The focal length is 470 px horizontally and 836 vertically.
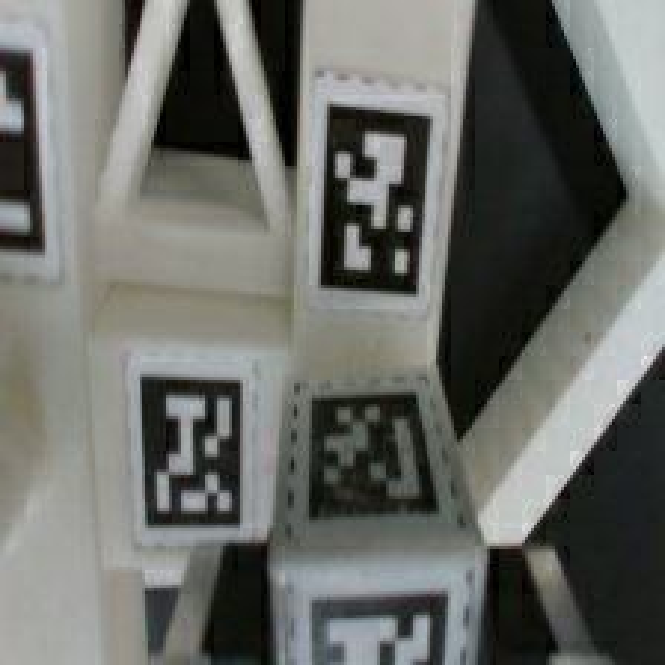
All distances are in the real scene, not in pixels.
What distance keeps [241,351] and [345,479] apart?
1.30 inches

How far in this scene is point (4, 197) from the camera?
0.273ft

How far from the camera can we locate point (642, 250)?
0.186m

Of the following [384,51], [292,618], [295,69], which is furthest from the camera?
[295,69]

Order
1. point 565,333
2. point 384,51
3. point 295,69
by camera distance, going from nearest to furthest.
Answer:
1. point 384,51
2. point 295,69
3. point 565,333

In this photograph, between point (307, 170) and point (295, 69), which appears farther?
point (295, 69)

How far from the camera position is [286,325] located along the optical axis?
9.8cm

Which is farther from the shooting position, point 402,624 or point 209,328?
point 209,328

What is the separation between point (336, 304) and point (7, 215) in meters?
0.060

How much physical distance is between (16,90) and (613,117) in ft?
0.636

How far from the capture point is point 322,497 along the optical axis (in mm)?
68

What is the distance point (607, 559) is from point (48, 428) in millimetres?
254

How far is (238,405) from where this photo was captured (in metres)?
0.097

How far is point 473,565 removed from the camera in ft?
0.211

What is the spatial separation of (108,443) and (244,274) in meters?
0.033

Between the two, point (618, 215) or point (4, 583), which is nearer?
point (4, 583)

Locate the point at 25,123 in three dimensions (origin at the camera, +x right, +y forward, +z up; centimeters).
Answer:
(-5.4, 8.1, 2.0)

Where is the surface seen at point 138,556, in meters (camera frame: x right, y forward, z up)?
(-0.043, 0.101, -0.028)

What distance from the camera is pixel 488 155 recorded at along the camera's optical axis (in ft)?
0.632

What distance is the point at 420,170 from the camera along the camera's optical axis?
3.54 inches

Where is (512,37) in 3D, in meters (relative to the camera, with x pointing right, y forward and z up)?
(0.068, 0.184, 0.064)

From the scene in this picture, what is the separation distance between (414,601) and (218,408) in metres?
0.049

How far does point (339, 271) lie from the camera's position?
0.304 feet
